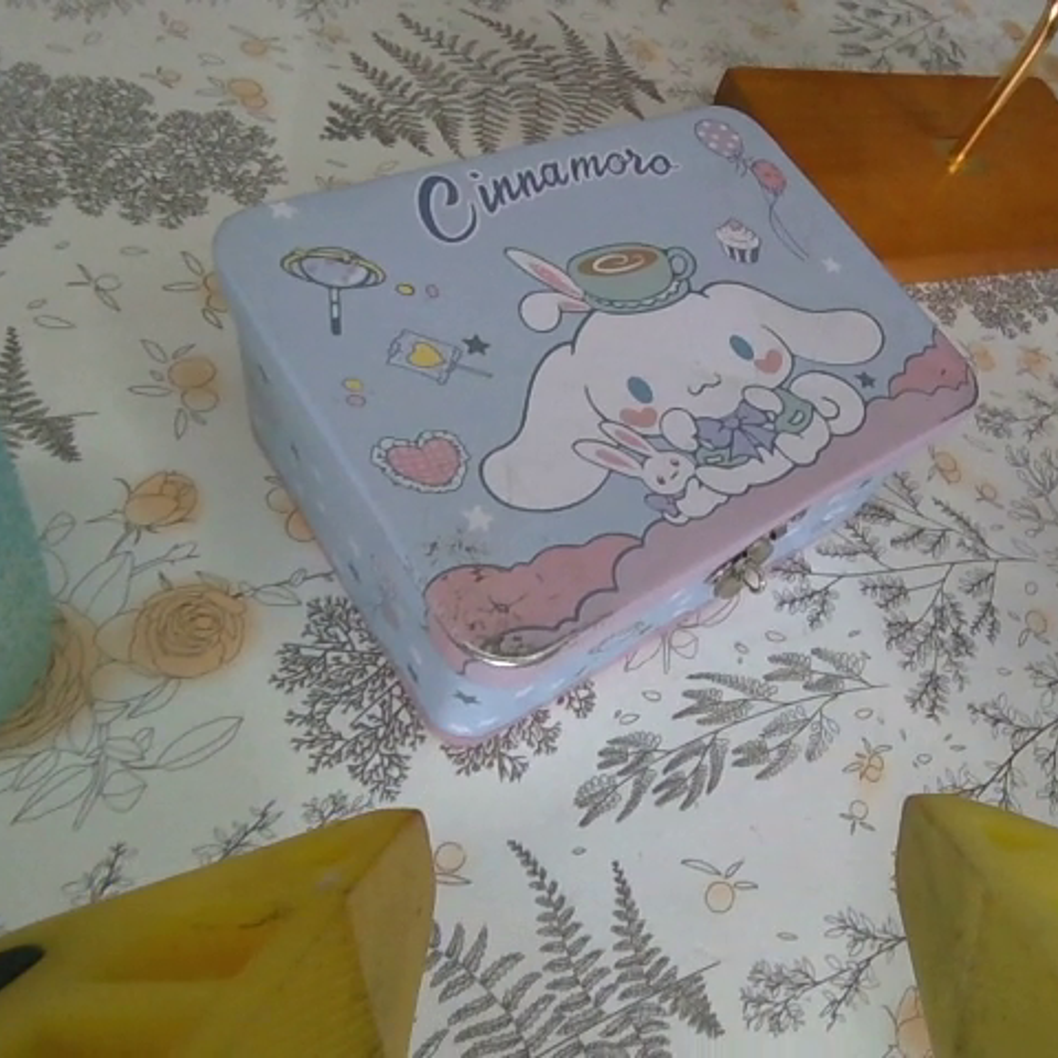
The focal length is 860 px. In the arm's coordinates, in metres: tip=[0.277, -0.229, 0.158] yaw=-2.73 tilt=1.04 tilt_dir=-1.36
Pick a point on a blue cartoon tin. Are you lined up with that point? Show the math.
Blue cartoon tin: pixel (598, 375)
Going straight down, the gripper lands at: (482, 964)
Error right in the image: about 0.005 m
Error up in the image: about 0.121 m
Image right, in the arm's axes = (cos(yaw), sin(yaw)) = (cos(-2.73), sin(-2.73)) = (-0.916, -0.400)
Image up, in the arm's axes = (-sin(yaw), cos(yaw)) = (0.400, -0.916)
Move = error right * image right + error up * image up = 0.005 * (-0.916, -0.400) + 0.121 * (0.400, -0.916) = (0.044, -0.113) m
New position = tip + move = (0.277, -0.229) + (0.044, -0.113) = (0.321, -0.342) m
Distance to move = sqrt(0.044^2 + (-0.113)^2) = 0.121 m
Lined up (within 0.02 m)? 0.121 >= 0.02, so no
